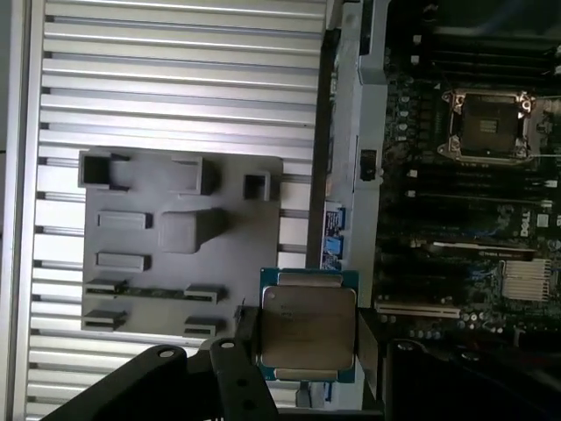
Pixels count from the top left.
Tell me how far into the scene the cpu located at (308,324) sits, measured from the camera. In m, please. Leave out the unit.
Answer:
0.157
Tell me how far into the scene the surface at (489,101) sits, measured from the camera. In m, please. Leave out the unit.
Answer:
0.361
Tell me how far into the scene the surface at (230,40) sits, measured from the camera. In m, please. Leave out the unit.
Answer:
0.382
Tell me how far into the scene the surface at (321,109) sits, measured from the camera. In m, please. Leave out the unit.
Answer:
0.365
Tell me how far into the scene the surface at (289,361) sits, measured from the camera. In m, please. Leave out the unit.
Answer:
0.158
